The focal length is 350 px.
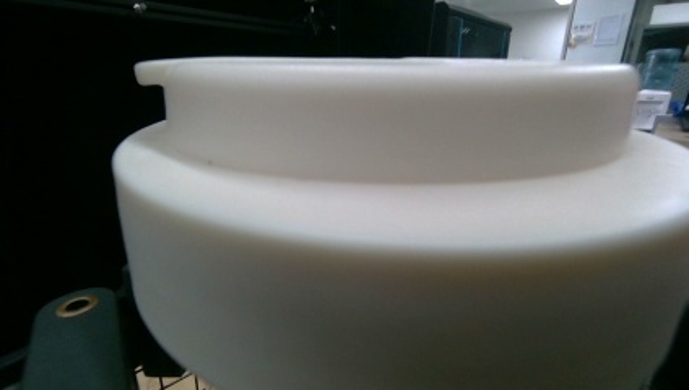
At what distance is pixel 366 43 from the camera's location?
1218mm

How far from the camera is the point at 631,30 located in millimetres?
3894

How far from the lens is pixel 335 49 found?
4.008 feet

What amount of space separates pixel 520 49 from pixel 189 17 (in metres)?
4.764

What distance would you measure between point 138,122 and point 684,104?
1.877m

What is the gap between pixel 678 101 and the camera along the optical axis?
140.4 cm

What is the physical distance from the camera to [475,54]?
4.571ft

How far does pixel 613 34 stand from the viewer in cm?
399.8

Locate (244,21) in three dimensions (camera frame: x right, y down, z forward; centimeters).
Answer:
(-28.8, -50.2, 102.2)

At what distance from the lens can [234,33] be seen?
1.016 metres

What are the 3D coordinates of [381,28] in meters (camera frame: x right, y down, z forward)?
(0.125, -0.557, 1.179)

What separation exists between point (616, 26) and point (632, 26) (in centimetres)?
14.5

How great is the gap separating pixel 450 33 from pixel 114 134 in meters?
1.082

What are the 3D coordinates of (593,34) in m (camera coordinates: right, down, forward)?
(2.931, -1.872, 4.105)

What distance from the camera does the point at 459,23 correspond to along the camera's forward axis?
4.084 ft

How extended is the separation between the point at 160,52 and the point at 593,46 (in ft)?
16.069

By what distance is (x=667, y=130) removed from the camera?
123.4cm
